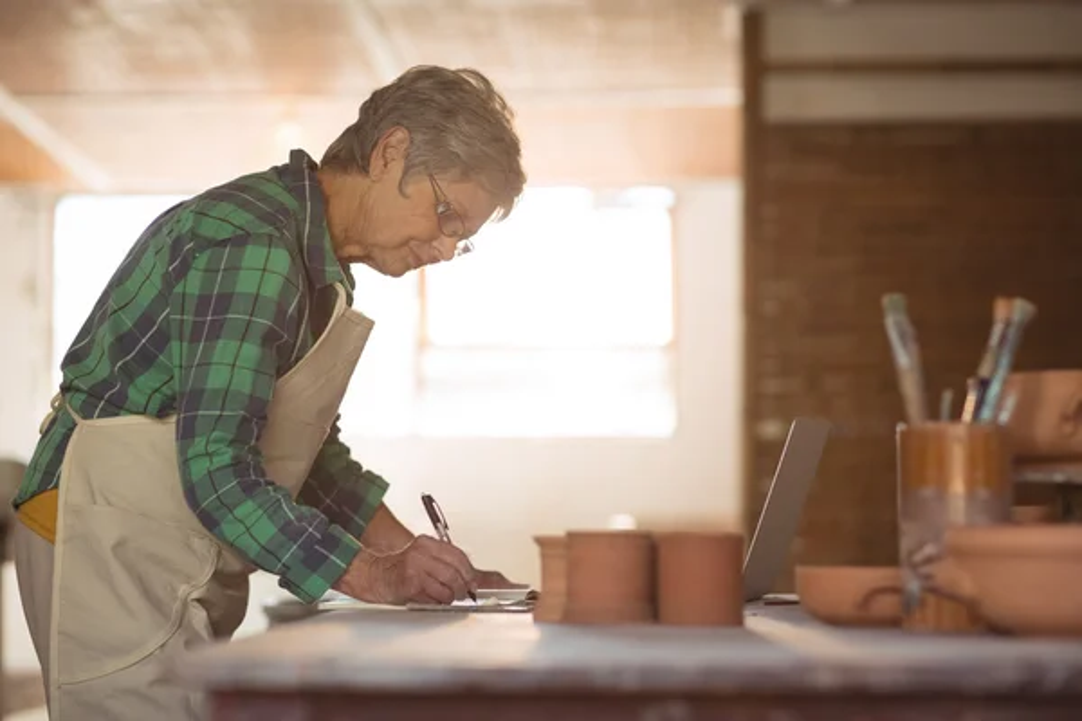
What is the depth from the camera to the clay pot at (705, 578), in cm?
231.1
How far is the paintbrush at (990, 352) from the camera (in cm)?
235.2
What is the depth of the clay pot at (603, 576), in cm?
232.7
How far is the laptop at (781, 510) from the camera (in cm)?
297.0
